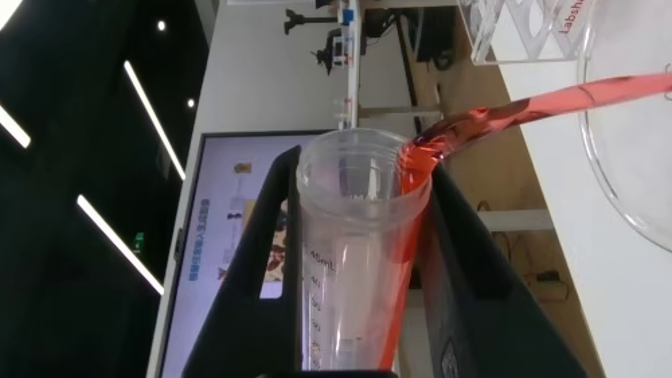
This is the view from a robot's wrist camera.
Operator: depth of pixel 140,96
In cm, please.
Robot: Pixel 140,96 sits about 500.6 cm away.
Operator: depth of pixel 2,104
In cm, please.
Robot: Pixel 2,104 sits about 326.9 cm away.
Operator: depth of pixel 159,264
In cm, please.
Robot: Pixel 159,264 sits about 556.6 cm away.
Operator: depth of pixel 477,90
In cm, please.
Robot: Pixel 477,90 sits about 255.7 cm away.
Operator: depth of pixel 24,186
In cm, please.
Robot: Pixel 24,186 sits about 350.0 cm away.
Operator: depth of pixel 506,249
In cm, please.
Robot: Pixel 506,249 sits about 223.4 cm away.
